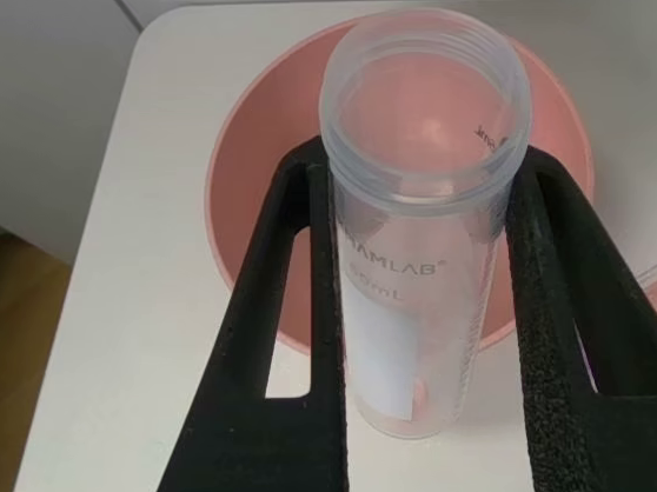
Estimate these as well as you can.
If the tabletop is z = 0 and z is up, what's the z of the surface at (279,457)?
0.262 m

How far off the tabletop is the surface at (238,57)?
0.000 m

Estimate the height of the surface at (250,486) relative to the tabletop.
0.265 m

